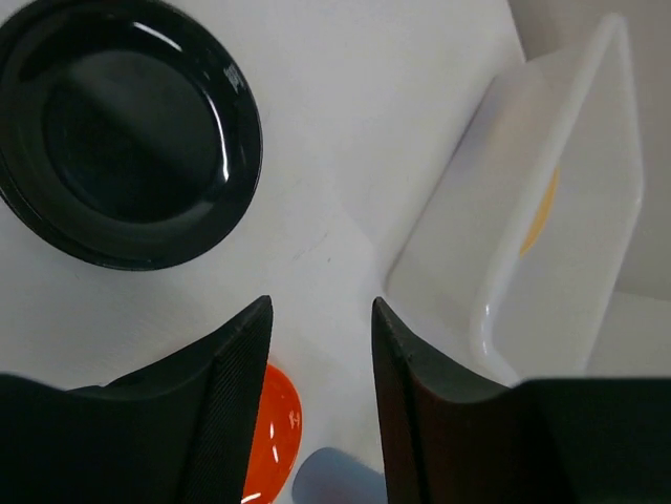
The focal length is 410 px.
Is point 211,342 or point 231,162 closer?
point 211,342

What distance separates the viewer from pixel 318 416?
1.248ft

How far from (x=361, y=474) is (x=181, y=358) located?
314 millimetres

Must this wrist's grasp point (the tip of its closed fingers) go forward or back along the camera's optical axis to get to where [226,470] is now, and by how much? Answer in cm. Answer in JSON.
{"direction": "back", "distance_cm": 5.7}

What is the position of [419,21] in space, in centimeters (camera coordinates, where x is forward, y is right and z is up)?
(39.4, 8.1, 22.6)

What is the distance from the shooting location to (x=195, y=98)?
0.826 feet

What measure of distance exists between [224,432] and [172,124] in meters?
0.208

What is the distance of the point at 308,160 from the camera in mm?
328

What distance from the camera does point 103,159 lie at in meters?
0.224

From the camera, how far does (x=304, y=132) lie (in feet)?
1.056

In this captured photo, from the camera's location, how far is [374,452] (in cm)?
45.0

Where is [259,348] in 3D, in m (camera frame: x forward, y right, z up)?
(0.129, -0.024, -0.029)

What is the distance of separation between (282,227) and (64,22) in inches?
7.00

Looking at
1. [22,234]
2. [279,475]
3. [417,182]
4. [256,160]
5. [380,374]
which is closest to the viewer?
[380,374]

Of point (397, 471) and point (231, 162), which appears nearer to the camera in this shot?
point (397, 471)

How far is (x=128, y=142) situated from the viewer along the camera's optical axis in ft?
0.758

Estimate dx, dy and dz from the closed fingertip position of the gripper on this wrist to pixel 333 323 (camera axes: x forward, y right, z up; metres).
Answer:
(0.227, 0.005, -0.045)

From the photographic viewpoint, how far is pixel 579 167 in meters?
0.584

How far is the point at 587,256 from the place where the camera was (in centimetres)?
57.7

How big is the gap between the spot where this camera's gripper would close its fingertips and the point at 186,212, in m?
0.146

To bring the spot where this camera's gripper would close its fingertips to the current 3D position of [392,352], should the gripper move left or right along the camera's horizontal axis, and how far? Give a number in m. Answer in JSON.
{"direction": "right", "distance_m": 0.019}

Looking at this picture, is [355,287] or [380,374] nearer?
[380,374]

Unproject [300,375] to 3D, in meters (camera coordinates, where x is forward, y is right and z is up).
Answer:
(0.357, -0.030, -0.104)

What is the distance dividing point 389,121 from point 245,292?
0.208 metres

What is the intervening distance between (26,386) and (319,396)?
0.360 metres

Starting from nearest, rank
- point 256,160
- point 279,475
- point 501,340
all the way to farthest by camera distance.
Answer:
1. point 256,160
2. point 279,475
3. point 501,340
